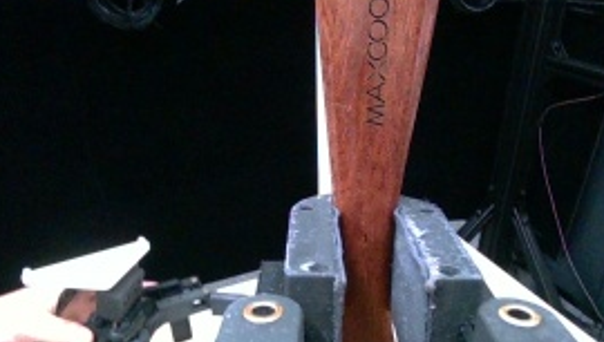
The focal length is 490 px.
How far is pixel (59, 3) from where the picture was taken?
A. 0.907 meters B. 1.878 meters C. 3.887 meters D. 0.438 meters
A
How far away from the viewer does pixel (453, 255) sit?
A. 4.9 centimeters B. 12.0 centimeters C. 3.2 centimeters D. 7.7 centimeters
D
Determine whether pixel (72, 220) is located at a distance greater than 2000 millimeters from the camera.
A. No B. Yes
A
